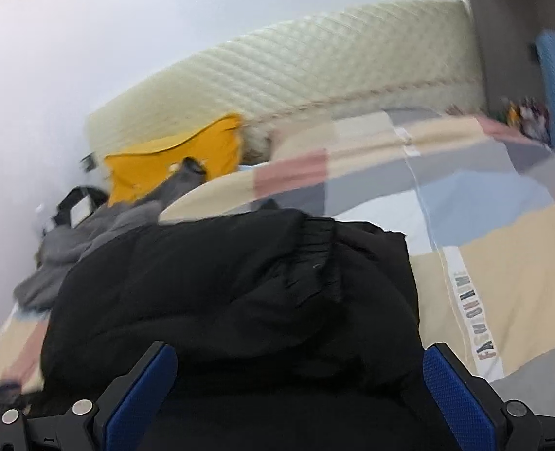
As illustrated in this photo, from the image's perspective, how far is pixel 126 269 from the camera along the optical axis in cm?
25.9

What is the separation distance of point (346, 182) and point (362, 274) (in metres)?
0.40

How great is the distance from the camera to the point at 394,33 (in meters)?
0.84

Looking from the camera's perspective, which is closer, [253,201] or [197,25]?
[253,201]

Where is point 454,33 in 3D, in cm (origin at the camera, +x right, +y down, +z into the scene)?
(62.1, -73.3, 78.6)

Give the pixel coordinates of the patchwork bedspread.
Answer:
(519, 245)

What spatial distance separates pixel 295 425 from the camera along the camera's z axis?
18.7cm

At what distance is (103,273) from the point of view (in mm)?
268

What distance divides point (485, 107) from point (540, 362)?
110.3 centimetres

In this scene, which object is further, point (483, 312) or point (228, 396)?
point (483, 312)

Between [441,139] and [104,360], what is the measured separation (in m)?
0.77

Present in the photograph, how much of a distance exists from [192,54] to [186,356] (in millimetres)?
1195

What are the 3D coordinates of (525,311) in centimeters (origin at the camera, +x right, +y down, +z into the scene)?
(26.5, 8.5, 22.9)

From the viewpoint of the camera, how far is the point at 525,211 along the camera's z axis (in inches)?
13.81

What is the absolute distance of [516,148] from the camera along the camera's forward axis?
1.691 feet

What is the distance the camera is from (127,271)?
25.7 cm

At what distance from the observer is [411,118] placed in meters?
0.77

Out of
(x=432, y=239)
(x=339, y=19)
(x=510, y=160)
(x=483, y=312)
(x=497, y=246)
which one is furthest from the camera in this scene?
(x=339, y=19)
